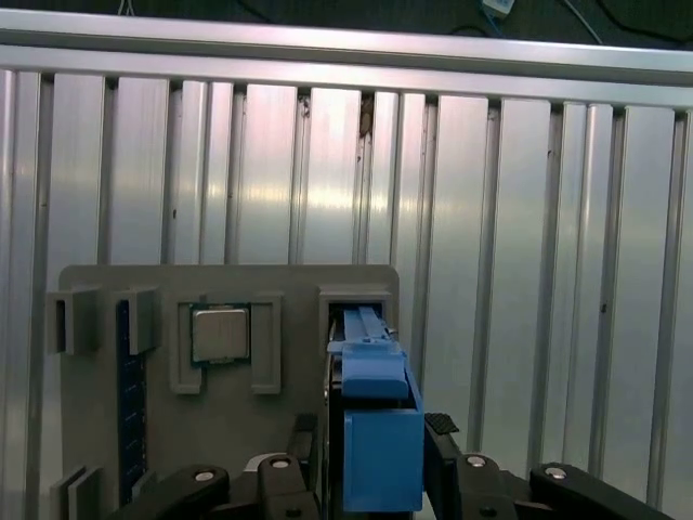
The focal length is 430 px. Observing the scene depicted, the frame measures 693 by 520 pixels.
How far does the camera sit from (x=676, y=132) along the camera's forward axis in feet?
0.902

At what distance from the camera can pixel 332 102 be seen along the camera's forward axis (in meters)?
0.268

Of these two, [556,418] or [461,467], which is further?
[556,418]

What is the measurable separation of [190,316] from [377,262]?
0.117 metres

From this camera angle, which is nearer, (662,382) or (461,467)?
(461,467)

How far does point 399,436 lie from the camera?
0.110 metres

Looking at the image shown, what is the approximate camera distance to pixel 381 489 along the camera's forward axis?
110 millimetres

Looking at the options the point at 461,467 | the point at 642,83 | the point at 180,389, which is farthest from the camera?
the point at 642,83

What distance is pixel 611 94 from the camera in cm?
26.8

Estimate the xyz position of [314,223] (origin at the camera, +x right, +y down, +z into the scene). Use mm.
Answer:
(-18, -26, 269)

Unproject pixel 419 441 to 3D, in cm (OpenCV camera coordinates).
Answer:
(2.0, 4.6, 11.1)

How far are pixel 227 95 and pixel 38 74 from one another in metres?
0.119

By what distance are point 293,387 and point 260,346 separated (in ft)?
0.109

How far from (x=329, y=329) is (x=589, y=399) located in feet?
0.590

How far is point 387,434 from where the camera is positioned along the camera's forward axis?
110 millimetres

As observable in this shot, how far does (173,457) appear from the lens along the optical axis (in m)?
0.262

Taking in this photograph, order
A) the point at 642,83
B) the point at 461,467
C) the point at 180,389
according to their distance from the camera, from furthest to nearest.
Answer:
the point at 642,83 > the point at 180,389 > the point at 461,467

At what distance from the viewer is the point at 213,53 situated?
26.9 centimetres

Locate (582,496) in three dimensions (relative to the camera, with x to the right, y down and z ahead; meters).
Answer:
(0.055, 0.054, 0.099)

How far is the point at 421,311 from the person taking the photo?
271mm

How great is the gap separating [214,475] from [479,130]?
0.243 metres

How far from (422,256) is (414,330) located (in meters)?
0.047
